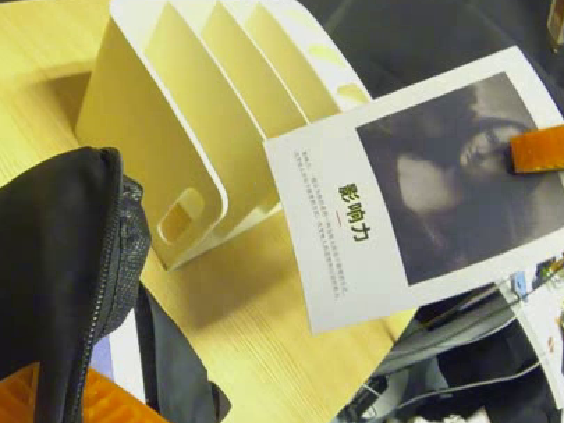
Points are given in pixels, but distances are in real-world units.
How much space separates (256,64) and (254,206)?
173 mm

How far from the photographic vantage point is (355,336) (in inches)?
22.76

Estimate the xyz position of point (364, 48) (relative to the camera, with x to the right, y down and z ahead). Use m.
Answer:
(0.258, -0.458, 1.108)

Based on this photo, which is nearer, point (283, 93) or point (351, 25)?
point (283, 93)

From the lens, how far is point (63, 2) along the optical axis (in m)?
0.57

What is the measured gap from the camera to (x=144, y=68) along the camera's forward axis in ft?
1.17

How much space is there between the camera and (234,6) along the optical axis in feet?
1.59

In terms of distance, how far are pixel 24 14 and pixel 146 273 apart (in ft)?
1.52

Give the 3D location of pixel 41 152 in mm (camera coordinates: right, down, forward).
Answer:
(-254, -74, 421)

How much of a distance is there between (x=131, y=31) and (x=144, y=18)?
2.0 cm

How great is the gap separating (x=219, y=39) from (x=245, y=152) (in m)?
0.17

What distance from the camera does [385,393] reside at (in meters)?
1.66

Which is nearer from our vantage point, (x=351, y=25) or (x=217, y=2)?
(x=217, y=2)

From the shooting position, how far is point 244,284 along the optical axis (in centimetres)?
50.1

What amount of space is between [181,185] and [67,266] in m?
0.27

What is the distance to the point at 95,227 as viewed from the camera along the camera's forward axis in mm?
128

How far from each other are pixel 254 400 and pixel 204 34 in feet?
1.49

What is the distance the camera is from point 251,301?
0.50m

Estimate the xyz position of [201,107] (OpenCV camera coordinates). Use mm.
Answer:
(-74, -113, 419)

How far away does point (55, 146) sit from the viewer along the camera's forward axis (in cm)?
43.6
